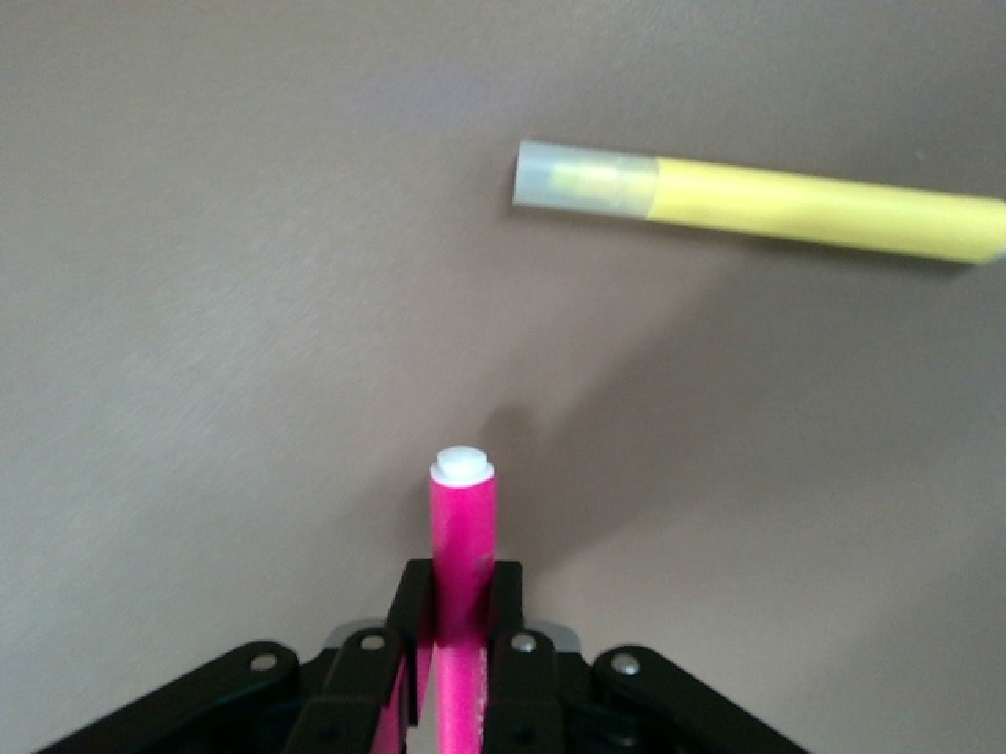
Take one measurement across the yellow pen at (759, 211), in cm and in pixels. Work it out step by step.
Real size ~ 1.7 cm
Opposite edges: (756, 235), (765, 170)
Apparent size = sqrt((765 - 756)**2 + (235 - 170)**2) = 66 px
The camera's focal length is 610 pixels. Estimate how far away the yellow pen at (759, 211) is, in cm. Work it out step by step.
Distance = focal length * real size / apparent size = 610 * 1.7 / 66 = 15.7 cm
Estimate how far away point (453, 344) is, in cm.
17.3
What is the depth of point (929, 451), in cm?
18.1
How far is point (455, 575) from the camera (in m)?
0.145
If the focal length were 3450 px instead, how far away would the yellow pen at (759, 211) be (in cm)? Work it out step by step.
Distance = focal length * real size / apparent size = 3450 * 1.7 / 66 = 88.9 cm
